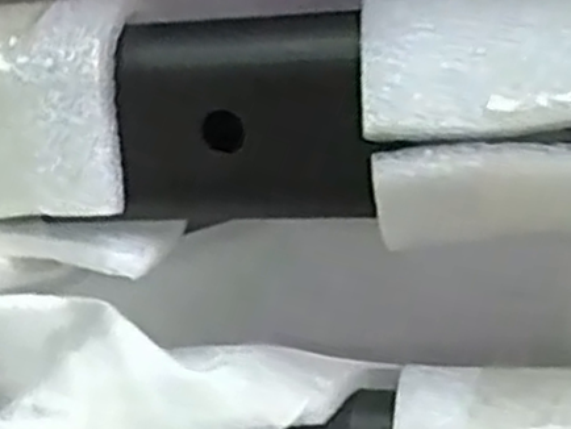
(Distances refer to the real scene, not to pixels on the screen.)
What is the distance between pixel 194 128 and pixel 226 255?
0.04 m

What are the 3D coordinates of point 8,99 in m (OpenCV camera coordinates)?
(-0.052, -0.021, 0.197)

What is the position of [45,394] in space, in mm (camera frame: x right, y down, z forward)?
(-51, 39, 222)

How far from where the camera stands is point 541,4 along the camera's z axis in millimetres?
172

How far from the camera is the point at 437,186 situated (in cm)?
16.9

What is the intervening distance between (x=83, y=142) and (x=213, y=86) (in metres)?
0.03

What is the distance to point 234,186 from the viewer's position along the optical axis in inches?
7.97

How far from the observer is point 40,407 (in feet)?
0.73

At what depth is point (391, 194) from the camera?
172 mm

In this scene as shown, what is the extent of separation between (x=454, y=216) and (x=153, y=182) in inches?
2.45

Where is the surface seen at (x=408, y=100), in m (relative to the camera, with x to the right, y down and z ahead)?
(0.020, -0.019, 0.167)

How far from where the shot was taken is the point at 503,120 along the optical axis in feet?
0.54

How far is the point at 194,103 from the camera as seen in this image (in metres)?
0.20

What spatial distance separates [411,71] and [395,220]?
28mm

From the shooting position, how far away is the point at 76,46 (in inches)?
7.61

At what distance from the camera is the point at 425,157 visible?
0.17m

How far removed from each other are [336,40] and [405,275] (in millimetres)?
62
